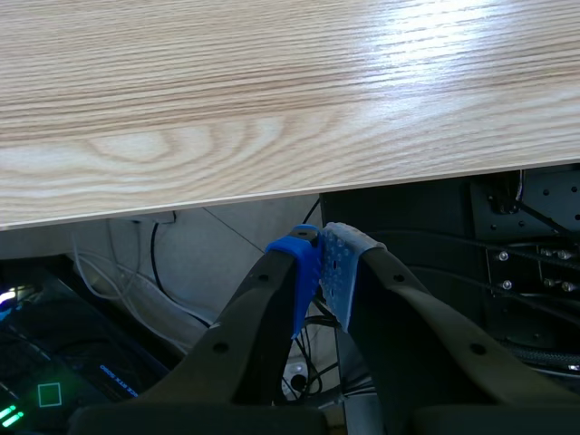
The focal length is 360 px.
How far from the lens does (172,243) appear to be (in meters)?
0.904

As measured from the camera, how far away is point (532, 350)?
0.332 meters

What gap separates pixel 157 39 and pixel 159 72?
1.6 cm

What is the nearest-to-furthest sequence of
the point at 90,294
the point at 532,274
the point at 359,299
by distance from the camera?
the point at 359,299
the point at 532,274
the point at 90,294

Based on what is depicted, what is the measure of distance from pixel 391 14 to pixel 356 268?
125mm

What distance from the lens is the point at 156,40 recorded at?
16.1 centimetres

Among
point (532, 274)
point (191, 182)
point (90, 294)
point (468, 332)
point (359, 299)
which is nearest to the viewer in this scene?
point (468, 332)

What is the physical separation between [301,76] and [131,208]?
0.097 meters

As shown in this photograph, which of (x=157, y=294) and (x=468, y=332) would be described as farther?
(x=157, y=294)

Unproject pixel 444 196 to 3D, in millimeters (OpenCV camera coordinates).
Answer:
(166, -31, 388)

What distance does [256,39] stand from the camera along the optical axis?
16.0 cm

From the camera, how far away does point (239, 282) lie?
900 mm

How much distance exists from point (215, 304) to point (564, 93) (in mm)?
848

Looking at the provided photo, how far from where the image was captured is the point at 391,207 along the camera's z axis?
1.275 feet

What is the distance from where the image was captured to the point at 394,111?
159 mm

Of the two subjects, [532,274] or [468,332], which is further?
[532,274]

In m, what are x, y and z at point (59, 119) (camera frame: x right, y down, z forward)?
(-0.106, -0.048, 0.160)

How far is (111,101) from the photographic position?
160 millimetres

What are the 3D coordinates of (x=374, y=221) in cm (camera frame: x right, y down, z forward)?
(8.9, -0.4, 38.9)

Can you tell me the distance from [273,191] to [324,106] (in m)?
0.045

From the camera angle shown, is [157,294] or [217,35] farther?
[157,294]

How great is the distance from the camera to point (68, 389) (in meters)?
0.666

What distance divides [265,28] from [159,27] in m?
0.048
